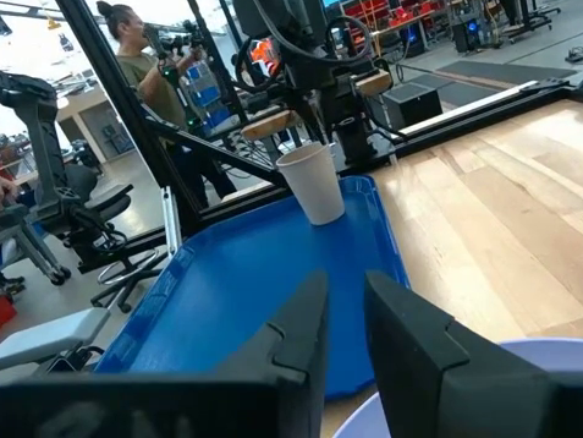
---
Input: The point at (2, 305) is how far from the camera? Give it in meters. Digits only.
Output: 3.09
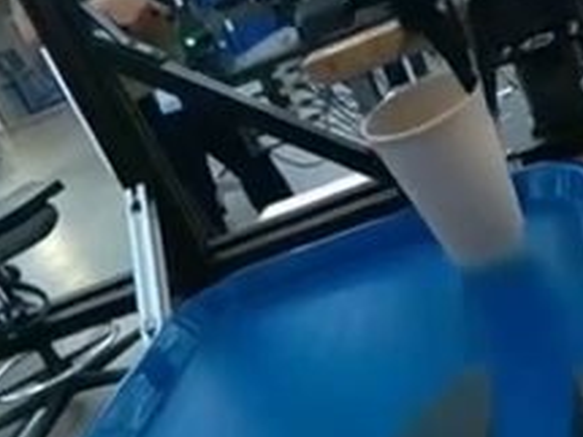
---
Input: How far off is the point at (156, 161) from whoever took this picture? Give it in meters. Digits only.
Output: 0.79
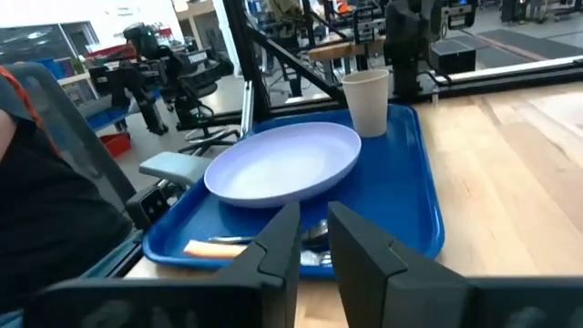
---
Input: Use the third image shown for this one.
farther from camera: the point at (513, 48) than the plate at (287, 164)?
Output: yes
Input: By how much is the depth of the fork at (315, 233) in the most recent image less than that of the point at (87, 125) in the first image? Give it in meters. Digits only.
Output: 3.95
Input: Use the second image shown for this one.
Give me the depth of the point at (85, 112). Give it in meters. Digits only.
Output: 0.78
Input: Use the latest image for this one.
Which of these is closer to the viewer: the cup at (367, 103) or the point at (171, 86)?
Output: cup at (367, 103)
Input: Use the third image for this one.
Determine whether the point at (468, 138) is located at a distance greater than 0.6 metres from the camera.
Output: no
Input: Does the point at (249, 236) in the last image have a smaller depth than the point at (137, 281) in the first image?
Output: yes
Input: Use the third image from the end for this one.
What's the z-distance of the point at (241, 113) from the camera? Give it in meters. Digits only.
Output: 2.23
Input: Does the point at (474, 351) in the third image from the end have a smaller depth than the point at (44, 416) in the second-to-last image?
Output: yes
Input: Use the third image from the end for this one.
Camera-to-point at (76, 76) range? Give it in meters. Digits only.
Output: 4.27
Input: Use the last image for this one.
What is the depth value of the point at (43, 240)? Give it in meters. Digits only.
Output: 0.52
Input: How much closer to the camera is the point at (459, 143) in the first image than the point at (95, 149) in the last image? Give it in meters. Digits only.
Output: 0.10
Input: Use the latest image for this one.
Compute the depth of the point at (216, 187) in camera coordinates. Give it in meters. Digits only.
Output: 0.45
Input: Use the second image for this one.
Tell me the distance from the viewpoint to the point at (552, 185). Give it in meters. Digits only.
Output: 0.62
